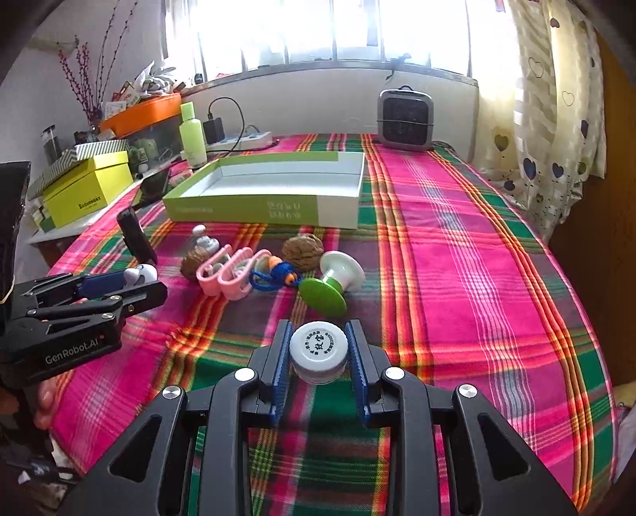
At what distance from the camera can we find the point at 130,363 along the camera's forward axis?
0.438ft

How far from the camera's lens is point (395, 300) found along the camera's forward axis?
0.17 m

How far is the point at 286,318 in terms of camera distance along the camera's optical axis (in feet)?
0.54

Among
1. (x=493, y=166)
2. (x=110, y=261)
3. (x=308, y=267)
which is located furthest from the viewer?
(x=493, y=166)

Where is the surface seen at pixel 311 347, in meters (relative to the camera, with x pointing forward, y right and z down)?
(0.104, -0.002, 0.036)

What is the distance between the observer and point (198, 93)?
58.7 cm

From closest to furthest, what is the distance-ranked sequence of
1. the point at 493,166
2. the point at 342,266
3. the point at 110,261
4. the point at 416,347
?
1. the point at 416,347
2. the point at 342,266
3. the point at 110,261
4. the point at 493,166

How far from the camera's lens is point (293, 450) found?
0.10 meters

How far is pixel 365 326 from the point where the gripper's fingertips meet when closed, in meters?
0.04

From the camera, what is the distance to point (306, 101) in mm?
601

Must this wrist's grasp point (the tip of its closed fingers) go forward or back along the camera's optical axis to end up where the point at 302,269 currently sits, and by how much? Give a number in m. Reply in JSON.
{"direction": "forward", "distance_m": 0.058}

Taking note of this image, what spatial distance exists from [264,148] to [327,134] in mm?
184

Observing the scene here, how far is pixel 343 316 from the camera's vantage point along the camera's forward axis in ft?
0.53

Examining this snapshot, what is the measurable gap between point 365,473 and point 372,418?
58mm

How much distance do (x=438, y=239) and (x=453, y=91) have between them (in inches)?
25.28

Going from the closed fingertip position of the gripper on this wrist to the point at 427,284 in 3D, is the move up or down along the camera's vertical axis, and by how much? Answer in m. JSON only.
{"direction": "up", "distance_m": 0.022}

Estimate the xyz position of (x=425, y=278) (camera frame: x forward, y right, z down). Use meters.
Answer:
(0.180, 0.086, 0.010)

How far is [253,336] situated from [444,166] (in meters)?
0.42

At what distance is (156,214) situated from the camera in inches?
12.29

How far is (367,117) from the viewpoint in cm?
61.2

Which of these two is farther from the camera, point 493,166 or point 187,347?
point 493,166

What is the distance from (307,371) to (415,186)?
297 millimetres

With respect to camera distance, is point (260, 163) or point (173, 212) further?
point (260, 163)

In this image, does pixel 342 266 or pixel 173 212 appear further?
pixel 173 212

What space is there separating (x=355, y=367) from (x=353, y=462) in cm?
5.8

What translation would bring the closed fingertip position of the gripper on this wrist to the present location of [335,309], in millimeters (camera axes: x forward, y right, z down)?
(21, 11, -10)

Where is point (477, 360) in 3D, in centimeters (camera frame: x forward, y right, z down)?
(12.1, 10.1, 5.9)
